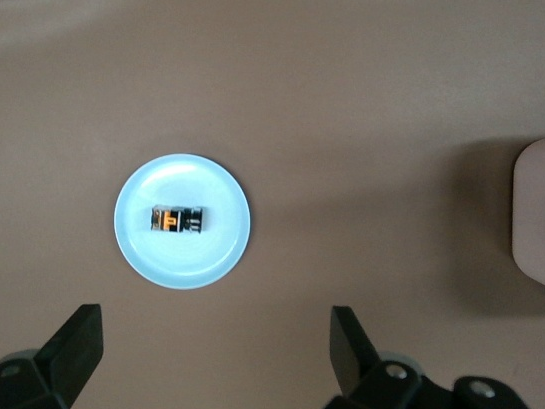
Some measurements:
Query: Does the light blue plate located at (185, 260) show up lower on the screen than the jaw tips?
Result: no
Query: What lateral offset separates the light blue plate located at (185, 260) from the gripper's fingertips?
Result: 7cm left
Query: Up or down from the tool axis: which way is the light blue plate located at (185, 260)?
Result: down
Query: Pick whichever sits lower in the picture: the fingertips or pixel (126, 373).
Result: pixel (126, 373)
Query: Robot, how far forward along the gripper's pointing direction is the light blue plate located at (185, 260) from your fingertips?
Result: about 37cm
